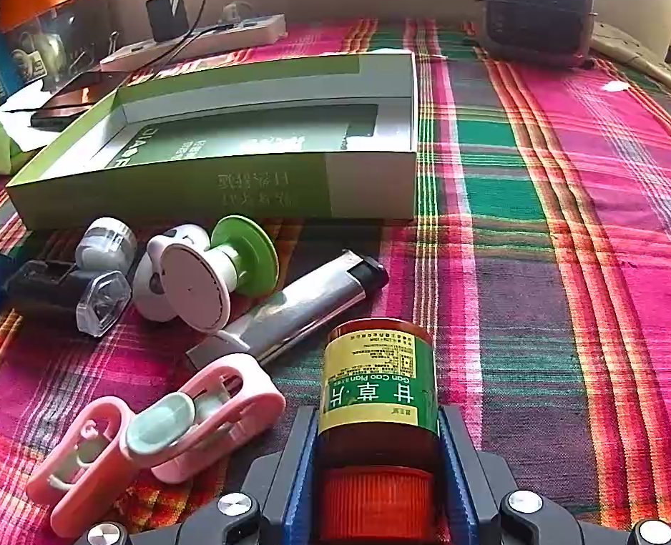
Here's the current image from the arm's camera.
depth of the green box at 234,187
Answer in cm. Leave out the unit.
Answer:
19.6
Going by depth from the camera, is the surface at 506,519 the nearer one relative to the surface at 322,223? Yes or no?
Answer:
Yes.
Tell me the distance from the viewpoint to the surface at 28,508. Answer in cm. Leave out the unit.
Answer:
11.0
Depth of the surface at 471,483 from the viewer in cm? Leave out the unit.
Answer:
7.7
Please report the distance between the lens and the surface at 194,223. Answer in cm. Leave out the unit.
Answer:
21.3
